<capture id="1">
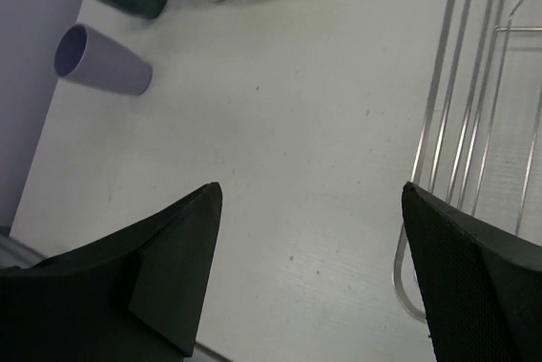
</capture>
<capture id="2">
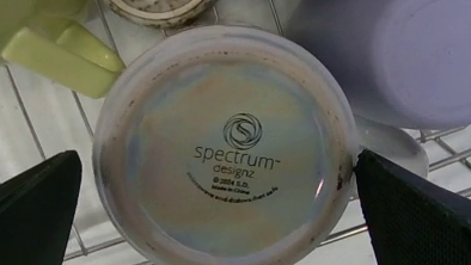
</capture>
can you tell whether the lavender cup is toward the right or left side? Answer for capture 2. right
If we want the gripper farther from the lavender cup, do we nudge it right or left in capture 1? right
